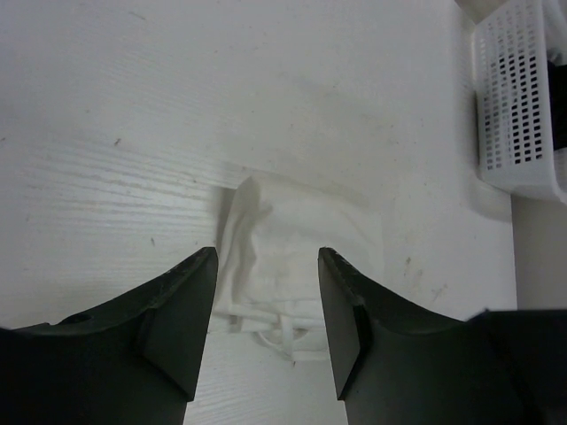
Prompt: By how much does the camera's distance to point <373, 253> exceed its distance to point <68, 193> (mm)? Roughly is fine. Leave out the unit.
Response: 142

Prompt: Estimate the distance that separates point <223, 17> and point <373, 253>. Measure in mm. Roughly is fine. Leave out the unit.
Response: 242

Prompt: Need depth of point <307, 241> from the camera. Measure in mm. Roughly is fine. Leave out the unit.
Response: 264

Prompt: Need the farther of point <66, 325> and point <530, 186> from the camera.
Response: point <530, 186>

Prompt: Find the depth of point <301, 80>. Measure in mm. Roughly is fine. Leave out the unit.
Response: 315

